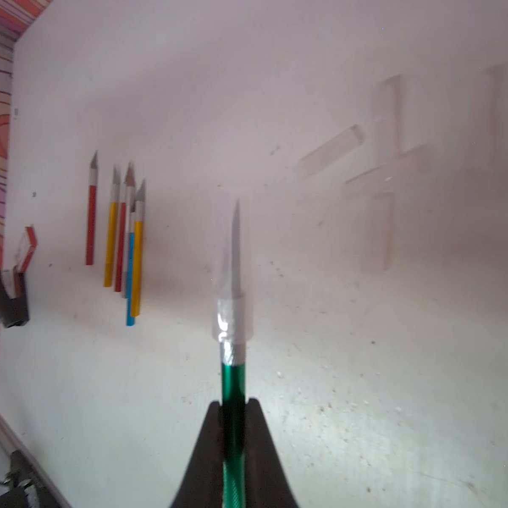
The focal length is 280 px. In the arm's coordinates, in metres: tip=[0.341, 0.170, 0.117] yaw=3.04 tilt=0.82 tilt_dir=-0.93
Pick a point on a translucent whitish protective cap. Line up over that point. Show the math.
Translucent whitish protective cap: at (232, 228)
Going straight down, the gripper lands at: (338, 353)
Gap right in the picture ≈ -0.083 m
Gap up in the picture ≈ 0.084 m
Picture right, in the arm's axes = (cos(yaw), sin(yaw)) = (cos(3.04), sin(3.04)) = (-0.995, 0.101)
Picture up, in the arm's axes = (-sin(yaw), cos(yaw)) = (-0.101, -0.995)
Move = gap right × picture right + gap up × picture up = -0.083 × (-0.995, 0.101) + 0.084 × (-0.101, -0.995) = (0.074, -0.092) m
Goal = tip + move = (0.341, 0.170) + (0.074, -0.092) = (0.415, 0.078) m
Distance to move = √(0.074² + (-0.092)²) = 0.118 m
Already lined up (within 0.02 m)? 0.118 ≥ 0.02, so no
